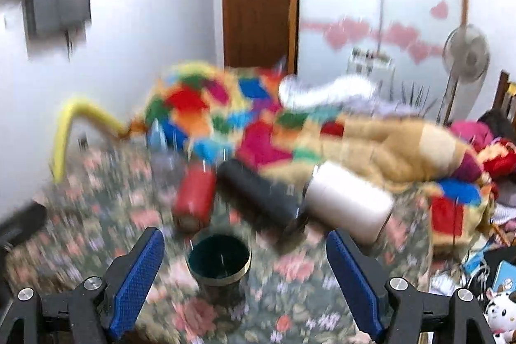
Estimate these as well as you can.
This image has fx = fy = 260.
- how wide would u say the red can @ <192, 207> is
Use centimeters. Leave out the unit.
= 5.7
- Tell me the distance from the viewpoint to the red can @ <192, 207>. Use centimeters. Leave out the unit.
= 36.9
